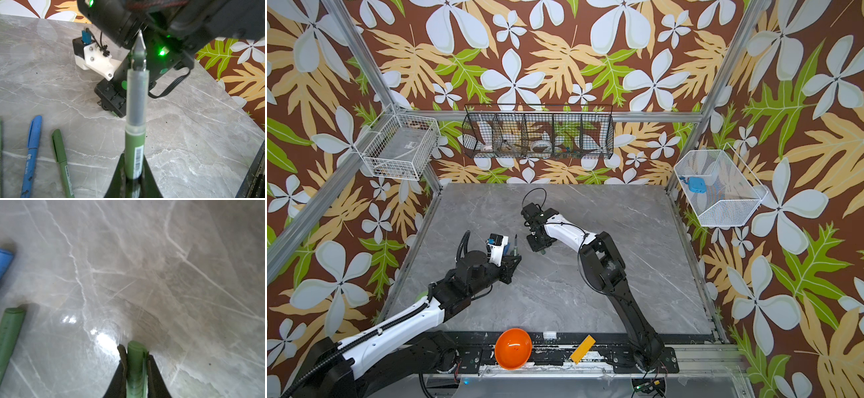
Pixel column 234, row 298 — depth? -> Approximately 0.091m.
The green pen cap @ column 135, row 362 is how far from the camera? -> Approximately 0.091m.
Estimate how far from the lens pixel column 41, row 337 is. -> Approximately 0.111m.
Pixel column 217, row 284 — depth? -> Approximately 0.090m.
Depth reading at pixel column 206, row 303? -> Approximately 0.094m.
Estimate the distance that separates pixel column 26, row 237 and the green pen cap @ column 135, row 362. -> Approximately 0.132m.
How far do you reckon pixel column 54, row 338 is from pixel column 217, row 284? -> Approximately 0.155m.
